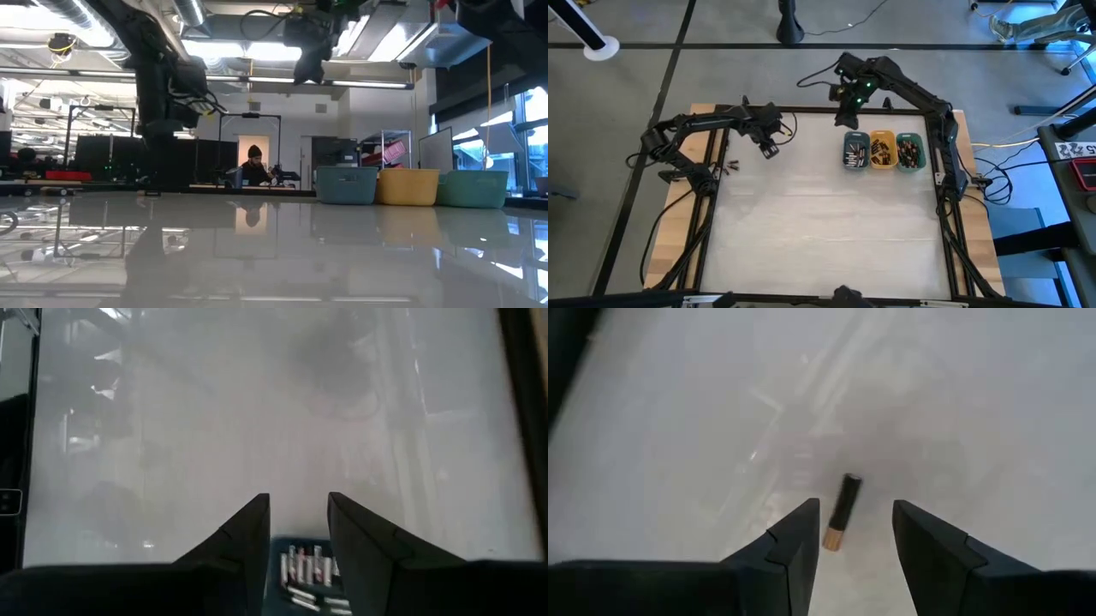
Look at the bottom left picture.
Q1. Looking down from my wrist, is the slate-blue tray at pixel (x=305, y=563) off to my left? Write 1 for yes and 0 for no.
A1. 0

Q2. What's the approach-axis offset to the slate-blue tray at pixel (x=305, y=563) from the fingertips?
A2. 16 cm forward.

